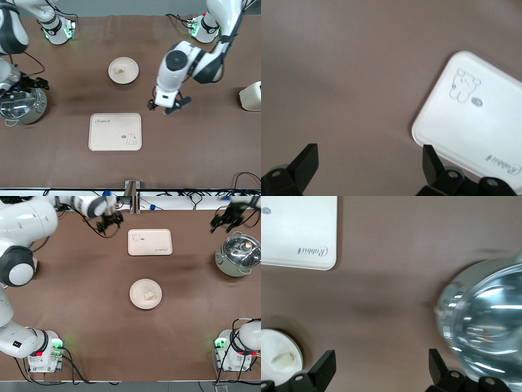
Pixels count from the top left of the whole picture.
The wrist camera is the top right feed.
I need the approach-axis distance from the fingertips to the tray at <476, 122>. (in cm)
20.7 centimetres
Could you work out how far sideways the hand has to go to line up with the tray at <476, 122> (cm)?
right by 21.1 centimetres
